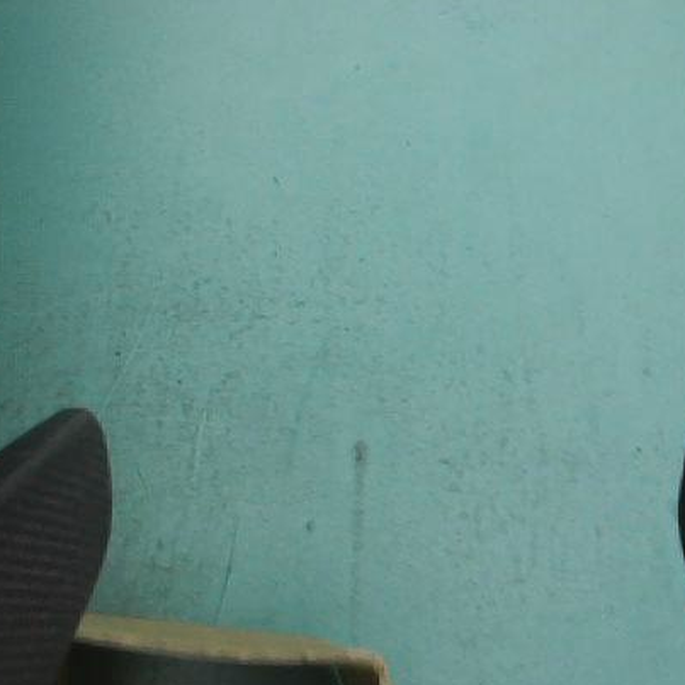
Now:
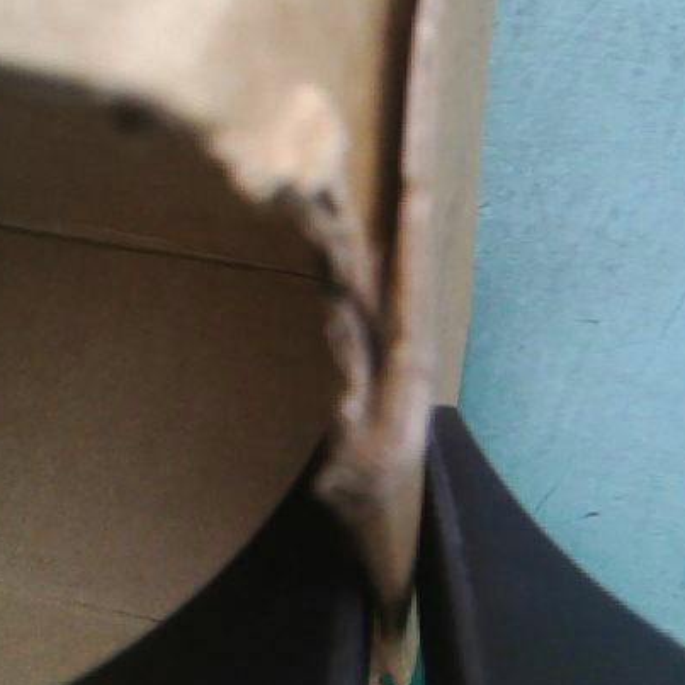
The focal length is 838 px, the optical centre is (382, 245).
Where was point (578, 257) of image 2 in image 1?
[136, 593]
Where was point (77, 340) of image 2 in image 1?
out of view
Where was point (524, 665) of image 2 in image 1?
on the gripper
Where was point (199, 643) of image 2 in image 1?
on the gripper
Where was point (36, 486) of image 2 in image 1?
out of view
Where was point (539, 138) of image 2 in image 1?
hidden
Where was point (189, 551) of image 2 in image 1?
out of view
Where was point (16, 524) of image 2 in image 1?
out of view
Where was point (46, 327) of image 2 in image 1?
out of view
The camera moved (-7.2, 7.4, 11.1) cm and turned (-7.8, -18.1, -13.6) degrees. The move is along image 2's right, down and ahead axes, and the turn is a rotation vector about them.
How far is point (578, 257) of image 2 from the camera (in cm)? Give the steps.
Same point in image 1: (136, 593)
Lens distortion: small
Without the rotation = (136, 593) rotated by (7.8, 18.1, 13.6) degrees = (355, 421)
Parallax in x = 355 - 578 = -223 px
Pixels from centre = 355 - 382 = -27 px
Depth = (focal length * move right - pixels from centre * move ahead) / parallax = (838 * (-7.2) - (-27) * 11.1) / (-223) = (-6033.6 - (-299.7)) / (-223) = -5733.9 / (-223) = 25.7 cm
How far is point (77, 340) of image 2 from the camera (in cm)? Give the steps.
Same point in image 1: out of view, so can't triangulate
Estimated depth ≈ 23.0 cm
